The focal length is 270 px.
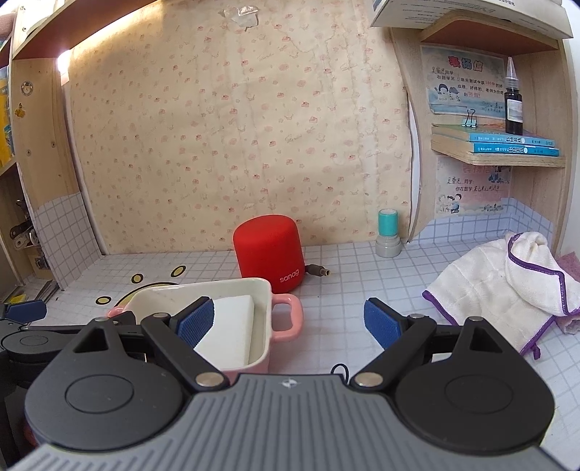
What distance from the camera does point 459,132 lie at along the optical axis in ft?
0.743

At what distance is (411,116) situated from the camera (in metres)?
0.309

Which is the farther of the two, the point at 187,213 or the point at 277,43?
the point at 187,213

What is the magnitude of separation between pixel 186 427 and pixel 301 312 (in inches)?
7.35

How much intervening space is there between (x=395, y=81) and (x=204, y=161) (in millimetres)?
290

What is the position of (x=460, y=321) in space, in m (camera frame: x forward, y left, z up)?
(0.208, -0.158, -0.079)

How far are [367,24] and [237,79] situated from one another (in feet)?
0.627

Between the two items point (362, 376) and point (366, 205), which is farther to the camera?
point (366, 205)

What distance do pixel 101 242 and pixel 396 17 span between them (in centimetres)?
62.4

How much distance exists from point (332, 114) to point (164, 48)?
0.897ft

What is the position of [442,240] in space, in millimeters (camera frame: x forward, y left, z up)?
(365, -230, -7)

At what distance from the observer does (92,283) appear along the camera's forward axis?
1.227 feet

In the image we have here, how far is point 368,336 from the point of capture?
235mm

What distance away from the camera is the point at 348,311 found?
0.887ft

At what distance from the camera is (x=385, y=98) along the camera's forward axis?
1.000 feet

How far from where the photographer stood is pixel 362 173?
1.182 ft

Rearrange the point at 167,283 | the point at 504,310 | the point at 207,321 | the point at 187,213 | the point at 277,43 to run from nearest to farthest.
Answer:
the point at 207,321 → the point at 504,310 → the point at 277,43 → the point at 167,283 → the point at 187,213

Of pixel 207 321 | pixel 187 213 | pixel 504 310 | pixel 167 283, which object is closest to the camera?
pixel 207 321

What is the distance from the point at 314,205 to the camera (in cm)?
39.1

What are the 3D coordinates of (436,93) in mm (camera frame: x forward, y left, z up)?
(278, -188, 185)

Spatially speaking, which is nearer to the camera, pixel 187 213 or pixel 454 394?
pixel 454 394

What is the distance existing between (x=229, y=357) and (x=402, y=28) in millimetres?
409

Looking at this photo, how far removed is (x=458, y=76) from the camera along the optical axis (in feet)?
0.857
